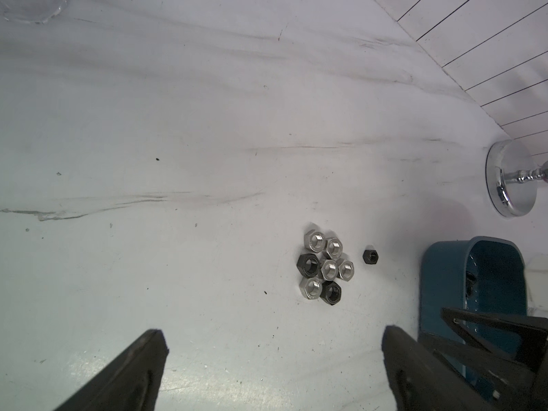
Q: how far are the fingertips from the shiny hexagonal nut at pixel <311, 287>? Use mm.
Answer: 195
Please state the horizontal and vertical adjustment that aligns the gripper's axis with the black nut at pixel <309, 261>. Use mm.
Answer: right by 54 / down by 93
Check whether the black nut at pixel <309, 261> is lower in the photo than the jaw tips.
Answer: no
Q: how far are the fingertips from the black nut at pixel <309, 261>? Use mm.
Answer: 191
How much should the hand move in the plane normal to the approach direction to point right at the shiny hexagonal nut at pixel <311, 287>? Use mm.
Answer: right by 57 / down by 119
